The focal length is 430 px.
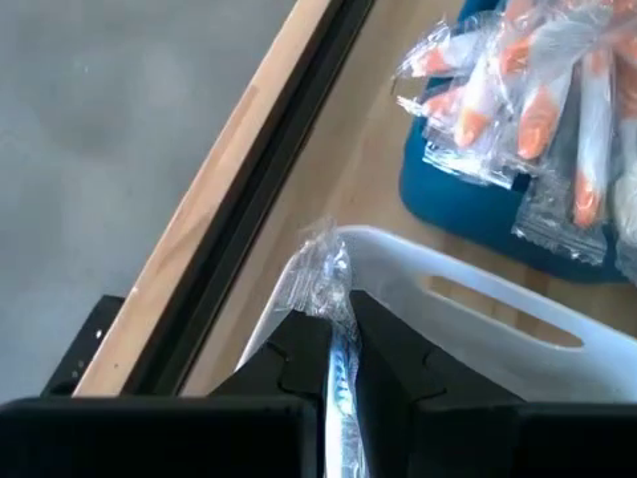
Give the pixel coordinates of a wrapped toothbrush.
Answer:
(337, 356)

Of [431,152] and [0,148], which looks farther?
[0,148]

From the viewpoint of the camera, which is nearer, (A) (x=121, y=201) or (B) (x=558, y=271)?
(B) (x=558, y=271)

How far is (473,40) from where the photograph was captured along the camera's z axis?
139mm

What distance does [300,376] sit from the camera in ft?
0.210

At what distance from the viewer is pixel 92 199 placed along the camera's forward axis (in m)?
1.106

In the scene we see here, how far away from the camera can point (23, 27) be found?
1.278 m

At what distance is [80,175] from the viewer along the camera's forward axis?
3.701 ft

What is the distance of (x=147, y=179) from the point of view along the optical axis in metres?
1.124

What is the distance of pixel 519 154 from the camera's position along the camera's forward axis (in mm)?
129

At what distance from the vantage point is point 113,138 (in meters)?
1.162

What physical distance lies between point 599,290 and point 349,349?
170 mm

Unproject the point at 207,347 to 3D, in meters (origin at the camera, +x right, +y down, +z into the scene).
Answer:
(-0.050, 0.049, 0.192)

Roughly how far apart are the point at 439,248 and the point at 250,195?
96 millimetres

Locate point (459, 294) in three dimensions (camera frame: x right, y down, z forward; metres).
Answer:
(0.063, 0.025, 0.195)

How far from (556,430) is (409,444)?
1.18 inches

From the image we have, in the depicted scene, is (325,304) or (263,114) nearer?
(325,304)

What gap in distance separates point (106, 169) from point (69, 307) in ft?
1.234
